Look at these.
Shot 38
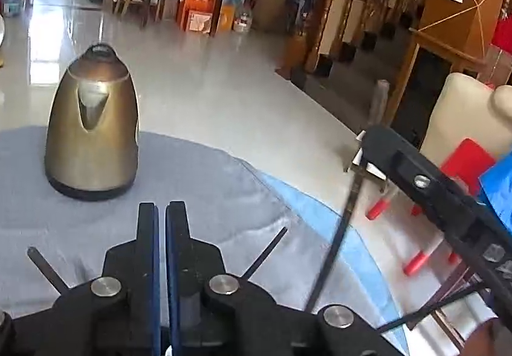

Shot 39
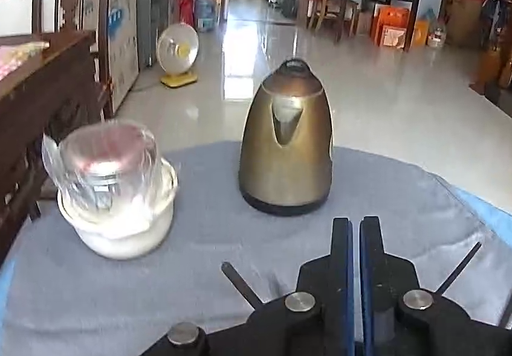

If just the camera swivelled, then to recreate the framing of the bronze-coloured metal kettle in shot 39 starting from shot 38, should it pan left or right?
left
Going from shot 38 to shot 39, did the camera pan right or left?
left
